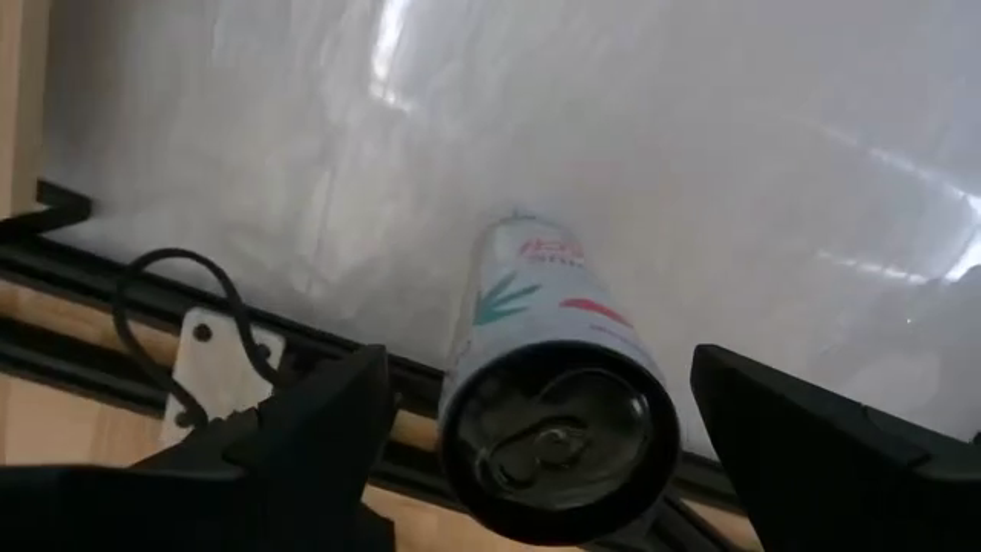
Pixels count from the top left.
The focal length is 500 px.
In the wrist cam, what up/down offset separates the end effector's pointing axis from the can? Give it in centimetres. -> down: 2.4 cm
What lateral correction lines the TCP up with the can? Give it in centimetres. -> right: 0.6 cm
